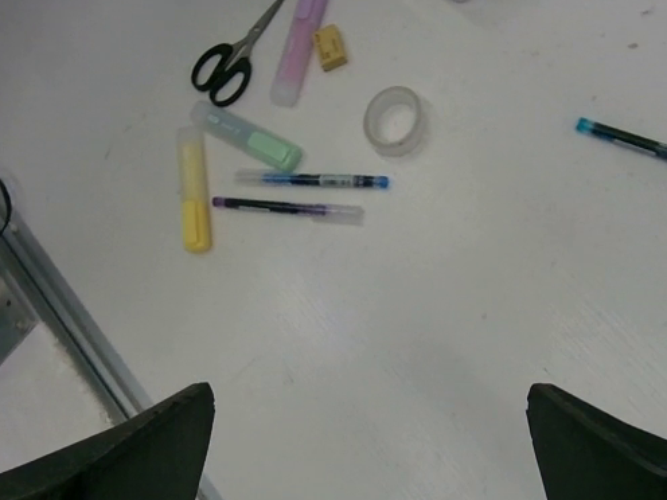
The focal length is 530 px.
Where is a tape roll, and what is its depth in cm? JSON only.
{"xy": [397, 96], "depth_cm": 43.3}
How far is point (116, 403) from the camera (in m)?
0.488
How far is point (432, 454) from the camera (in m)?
0.404
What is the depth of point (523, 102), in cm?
41.0
